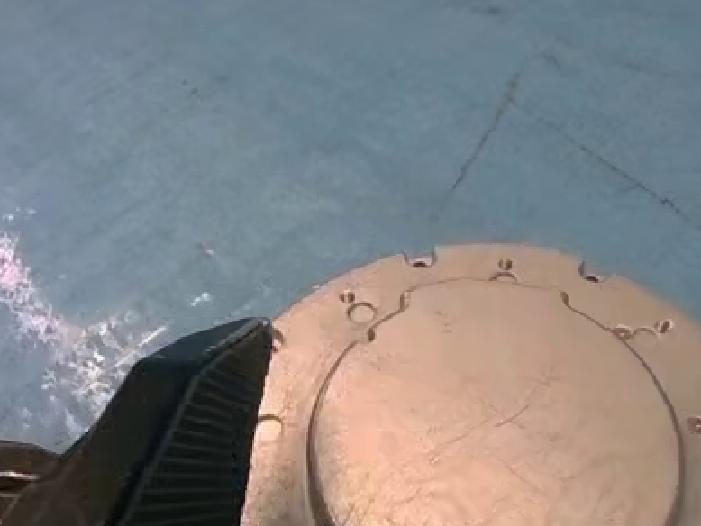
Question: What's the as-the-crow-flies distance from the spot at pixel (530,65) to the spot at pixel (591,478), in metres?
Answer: About 0.191 m, straight-line.

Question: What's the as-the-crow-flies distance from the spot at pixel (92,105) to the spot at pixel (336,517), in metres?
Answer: About 0.235 m, straight-line.

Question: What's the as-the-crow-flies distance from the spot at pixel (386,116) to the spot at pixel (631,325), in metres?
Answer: About 0.148 m, straight-line.

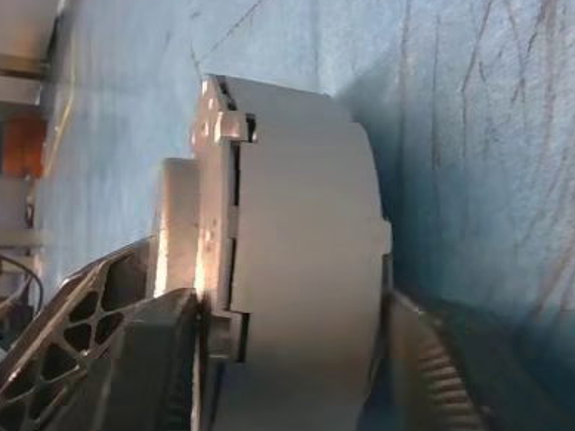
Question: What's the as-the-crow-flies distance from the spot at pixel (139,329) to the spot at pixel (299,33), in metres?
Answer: About 0.117 m, straight-line.

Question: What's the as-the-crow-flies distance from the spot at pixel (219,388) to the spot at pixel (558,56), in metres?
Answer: About 0.071 m, straight-line.

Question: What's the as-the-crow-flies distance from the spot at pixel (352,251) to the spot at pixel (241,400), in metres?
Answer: About 0.029 m, straight-line.

